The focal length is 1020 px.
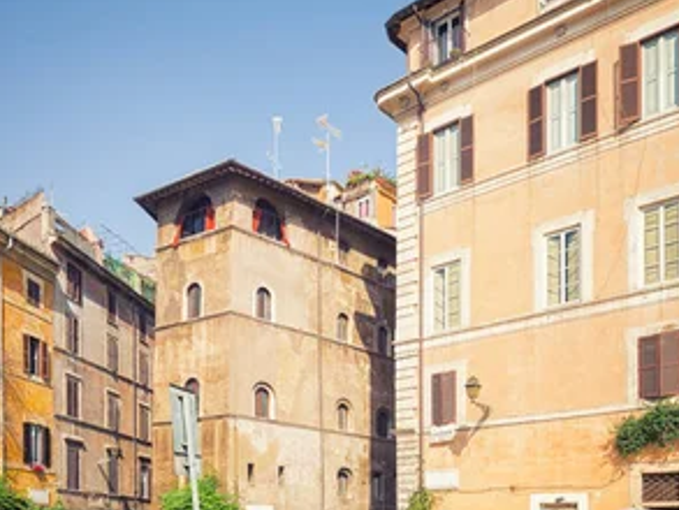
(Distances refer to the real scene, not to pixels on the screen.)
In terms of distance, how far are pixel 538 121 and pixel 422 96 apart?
4731mm

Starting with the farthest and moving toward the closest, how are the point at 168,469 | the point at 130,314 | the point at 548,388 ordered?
the point at 130,314
the point at 168,469
the point at 548,388

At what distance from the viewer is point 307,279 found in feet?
132

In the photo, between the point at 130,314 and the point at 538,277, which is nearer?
the point at 538,277

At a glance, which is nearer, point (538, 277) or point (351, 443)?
point (538, 277)

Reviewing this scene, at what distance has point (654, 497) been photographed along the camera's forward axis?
73.2 ft

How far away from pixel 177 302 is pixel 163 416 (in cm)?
506

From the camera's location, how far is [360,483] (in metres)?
40.8

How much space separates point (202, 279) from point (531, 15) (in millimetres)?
16575

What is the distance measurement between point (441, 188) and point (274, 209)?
11.8 meters

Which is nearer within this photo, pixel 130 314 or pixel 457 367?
pixel 457 367

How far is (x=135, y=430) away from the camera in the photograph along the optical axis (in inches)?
1738

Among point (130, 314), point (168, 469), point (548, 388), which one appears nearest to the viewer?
point (548, 388)

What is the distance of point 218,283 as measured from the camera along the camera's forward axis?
1471 inches

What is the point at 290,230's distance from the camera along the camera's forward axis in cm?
4003

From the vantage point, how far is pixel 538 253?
84.5 feet

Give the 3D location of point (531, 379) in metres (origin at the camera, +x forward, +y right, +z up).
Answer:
(25.42, 4.82, -3.11)

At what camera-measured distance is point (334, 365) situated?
4093 centimetres

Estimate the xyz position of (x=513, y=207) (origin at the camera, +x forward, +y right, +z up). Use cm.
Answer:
(2663, 453, 123)

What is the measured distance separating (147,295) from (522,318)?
2644cm

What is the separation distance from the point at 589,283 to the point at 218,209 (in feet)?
57.1

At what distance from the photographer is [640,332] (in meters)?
23.1

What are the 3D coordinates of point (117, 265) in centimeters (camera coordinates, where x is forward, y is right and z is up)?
(4630, -1010, -49)
